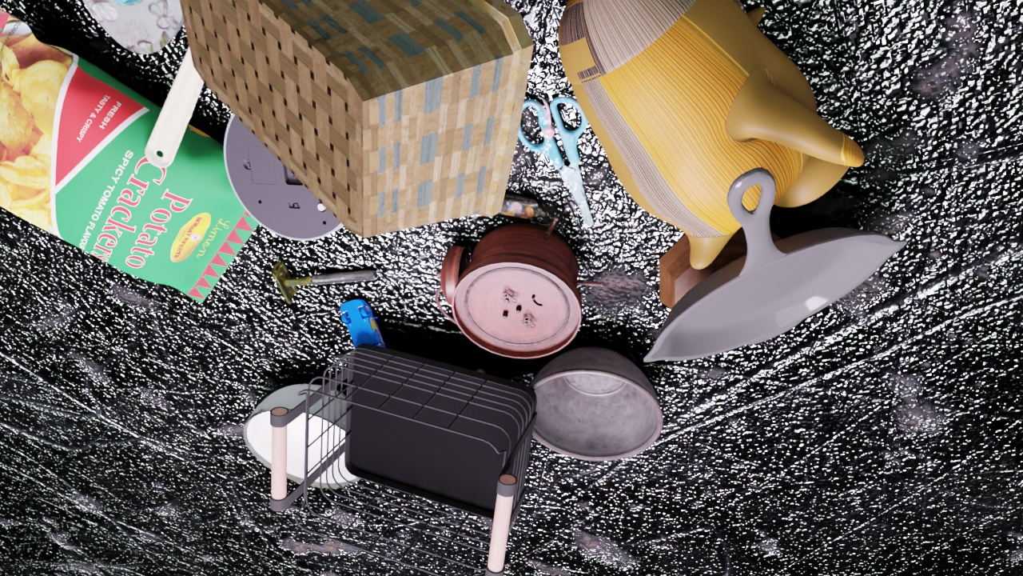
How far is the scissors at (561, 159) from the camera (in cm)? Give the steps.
Opposite edges: (576, 100), (583, 223)
True size across the line of sight ≈ 10.4 cm
Size in the image = sqrt((583 - 576)^2 + (223 - 100)^2) = 123 px
Focal length ≈ 730 px
Distance from the camera = focal length * true size / size in the image = 730 * 10.4 / 123 = 61.7 cm
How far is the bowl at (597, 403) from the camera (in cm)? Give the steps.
Opposite edges: (536, 411), (662, 412)
True size across the line of sight ≈ 13.3 cm
Size in the image = sqrt((662 - 536)^2 + (412 - 411)^2) = 126 px
Distance from the camera = focal length * true size / size in the image = 730 * 13.3 / 126 = 77.1 cm
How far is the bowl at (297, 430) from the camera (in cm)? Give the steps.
Opposite edges: (243, 435), (344, 435)
True size across the line of sight ≈ 12.3 cm
Size in the image = 344 - 243 = 101 px
Distance from the camera = focal length * true size / size in the image = 730 * 12.3 / 101 = 88.9 cm
